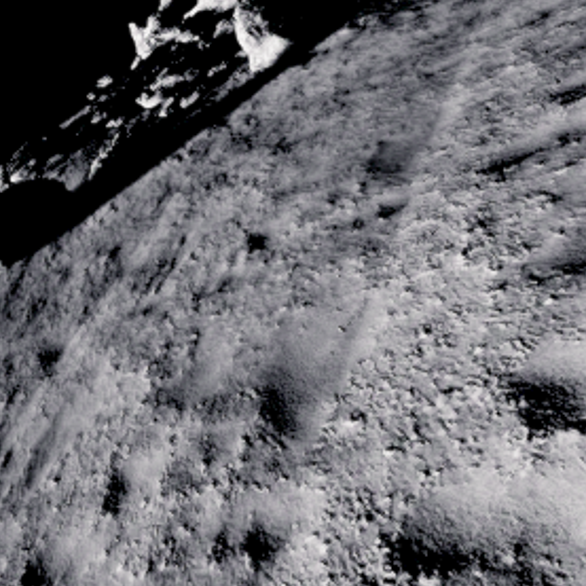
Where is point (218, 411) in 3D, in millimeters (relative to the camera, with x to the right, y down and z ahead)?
(-744, 1096, 6415)

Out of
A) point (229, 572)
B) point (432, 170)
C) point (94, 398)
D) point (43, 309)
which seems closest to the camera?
point (229, 572)

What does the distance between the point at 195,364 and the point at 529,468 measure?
4394mm

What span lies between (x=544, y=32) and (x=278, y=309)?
16.5 ft

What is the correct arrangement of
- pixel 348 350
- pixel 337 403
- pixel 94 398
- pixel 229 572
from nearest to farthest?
pixel 229 572 < pixel 337 403 < pixel 348 350 < pixel 94 398

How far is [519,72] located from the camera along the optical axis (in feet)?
27.9

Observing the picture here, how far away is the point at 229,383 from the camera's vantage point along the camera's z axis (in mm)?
6717

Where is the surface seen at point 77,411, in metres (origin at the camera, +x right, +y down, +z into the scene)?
(-2.88, 1.56, 8.66)

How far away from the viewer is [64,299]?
42.9 ft

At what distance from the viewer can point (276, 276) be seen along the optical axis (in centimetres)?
814

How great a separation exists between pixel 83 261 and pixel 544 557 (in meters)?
12.5

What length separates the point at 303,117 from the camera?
13159 millimetres

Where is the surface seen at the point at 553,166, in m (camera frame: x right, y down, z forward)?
(2.06, -1.07, 6.08)

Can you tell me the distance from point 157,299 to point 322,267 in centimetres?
352

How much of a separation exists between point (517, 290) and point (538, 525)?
1.92 metres

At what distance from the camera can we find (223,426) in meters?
6.17

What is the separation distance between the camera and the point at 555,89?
7402 mm

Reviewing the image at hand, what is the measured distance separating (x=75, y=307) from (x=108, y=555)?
742cm

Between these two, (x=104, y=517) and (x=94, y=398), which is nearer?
(x=104, y=517)

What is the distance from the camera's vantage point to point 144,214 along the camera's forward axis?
14.5 m

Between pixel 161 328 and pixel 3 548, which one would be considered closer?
pixel 3 548

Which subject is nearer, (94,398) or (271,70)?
(94,398)

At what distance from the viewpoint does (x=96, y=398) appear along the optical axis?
856 cm
